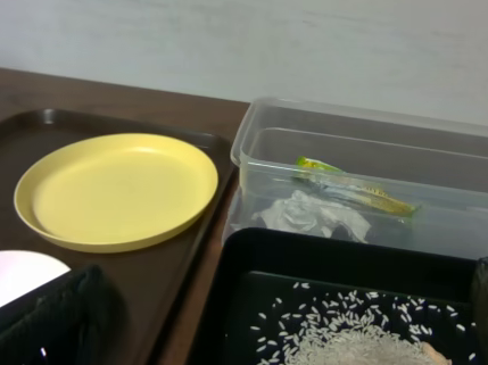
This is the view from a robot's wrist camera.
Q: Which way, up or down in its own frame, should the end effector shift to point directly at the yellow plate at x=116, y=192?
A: Down
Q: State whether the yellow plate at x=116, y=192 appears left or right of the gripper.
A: Left
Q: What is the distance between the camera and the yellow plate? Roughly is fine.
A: About 372 millimeters
